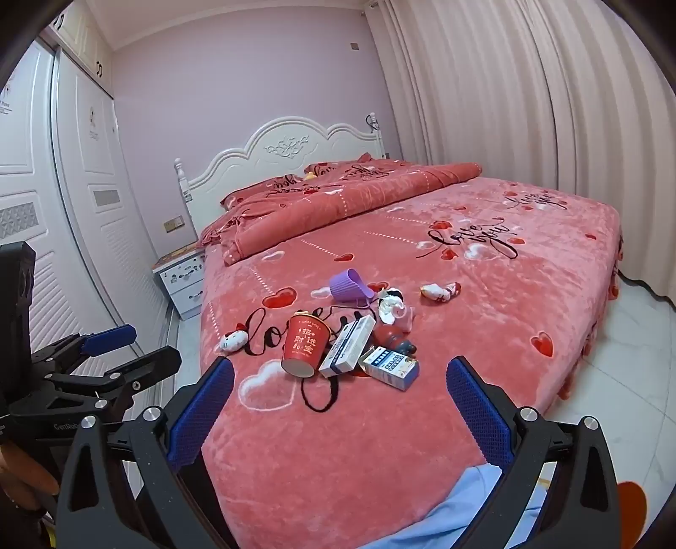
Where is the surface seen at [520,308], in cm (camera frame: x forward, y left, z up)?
(38.4, -32.9, -4.1)

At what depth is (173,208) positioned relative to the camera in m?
1.725

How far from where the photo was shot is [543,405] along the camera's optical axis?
26.6 centimetres

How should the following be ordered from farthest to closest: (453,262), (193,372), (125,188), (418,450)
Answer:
(125,188), (193,372), (453,262), (418,450)

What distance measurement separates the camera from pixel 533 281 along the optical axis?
1.414ft

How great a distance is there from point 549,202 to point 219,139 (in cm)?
220.8

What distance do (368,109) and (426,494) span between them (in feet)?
9.023

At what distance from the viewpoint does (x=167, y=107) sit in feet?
4.482

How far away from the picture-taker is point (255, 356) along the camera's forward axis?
440 mm

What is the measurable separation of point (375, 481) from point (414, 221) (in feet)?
2.793

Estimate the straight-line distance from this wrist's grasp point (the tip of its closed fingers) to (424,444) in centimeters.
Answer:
20.9

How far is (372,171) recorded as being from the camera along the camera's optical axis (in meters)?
1.645

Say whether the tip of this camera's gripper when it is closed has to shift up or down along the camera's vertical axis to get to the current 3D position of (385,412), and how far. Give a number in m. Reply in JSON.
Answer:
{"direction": "down", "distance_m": 0.118}

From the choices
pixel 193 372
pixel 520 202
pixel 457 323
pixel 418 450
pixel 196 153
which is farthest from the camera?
pixel 196 153

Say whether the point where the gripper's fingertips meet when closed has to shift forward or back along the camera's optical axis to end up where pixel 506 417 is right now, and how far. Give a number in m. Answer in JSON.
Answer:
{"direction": "back", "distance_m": 0.067}

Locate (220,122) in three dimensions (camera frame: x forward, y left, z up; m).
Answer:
(1.627, 0.930, 1.309)

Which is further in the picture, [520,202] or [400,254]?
[520,202]

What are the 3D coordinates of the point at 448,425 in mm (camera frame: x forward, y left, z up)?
(258, -132, -166)

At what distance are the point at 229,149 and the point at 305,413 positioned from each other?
6.836 feet

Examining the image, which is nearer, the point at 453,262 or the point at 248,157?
the point at 453,262

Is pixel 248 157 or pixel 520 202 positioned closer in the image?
pixel 520 202

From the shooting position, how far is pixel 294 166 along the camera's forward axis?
2.051m

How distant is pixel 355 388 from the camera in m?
0.333

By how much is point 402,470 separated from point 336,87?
265.4 centimetres

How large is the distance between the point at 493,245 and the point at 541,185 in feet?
4.305

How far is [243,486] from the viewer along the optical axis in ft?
0.732

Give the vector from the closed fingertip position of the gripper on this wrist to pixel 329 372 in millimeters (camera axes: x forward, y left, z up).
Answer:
(228, 12, -86)
